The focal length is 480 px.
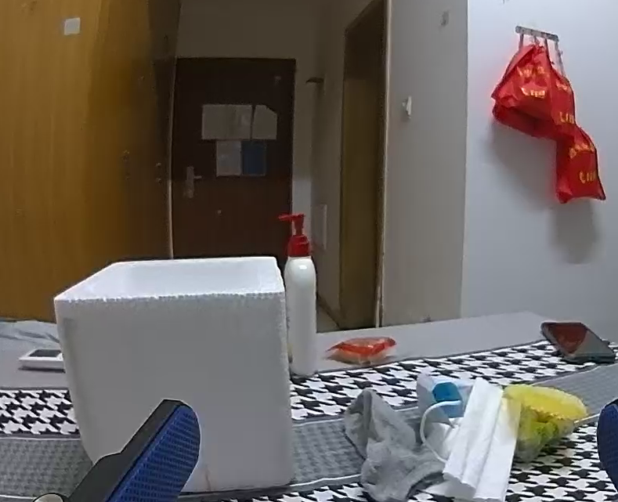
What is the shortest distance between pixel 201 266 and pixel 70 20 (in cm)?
137.5

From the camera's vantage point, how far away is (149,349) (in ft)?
1.073

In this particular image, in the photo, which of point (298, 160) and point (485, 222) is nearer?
point (485, 222)

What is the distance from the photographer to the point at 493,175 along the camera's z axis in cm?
159.4

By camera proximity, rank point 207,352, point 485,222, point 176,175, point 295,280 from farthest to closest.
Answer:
point 176,175 > point 485,222 > point 295,280 > point 207,352

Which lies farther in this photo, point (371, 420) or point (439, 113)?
point (439, 113)

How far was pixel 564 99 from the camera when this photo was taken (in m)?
1.486

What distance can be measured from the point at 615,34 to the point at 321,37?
2.634m

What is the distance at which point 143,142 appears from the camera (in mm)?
2636

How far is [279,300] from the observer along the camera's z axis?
0.348m

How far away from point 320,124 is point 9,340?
2.956m

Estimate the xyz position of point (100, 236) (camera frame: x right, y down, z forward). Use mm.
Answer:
(-779, -54, 1675)

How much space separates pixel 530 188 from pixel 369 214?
1545mm

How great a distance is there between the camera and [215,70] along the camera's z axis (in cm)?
390.5

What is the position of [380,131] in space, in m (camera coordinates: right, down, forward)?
(0.395, -0.688, 2.687)

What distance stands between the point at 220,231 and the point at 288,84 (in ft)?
4.539

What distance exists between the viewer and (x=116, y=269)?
0.457m

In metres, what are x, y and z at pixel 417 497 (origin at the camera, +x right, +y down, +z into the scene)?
(0.078, 0.192, 0.332)

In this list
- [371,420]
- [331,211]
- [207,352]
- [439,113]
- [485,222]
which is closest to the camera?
[207,352]

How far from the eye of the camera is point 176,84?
12.659 ft

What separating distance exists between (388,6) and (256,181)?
213.4 cm

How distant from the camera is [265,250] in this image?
4.191m

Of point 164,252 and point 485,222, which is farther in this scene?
point 164,252
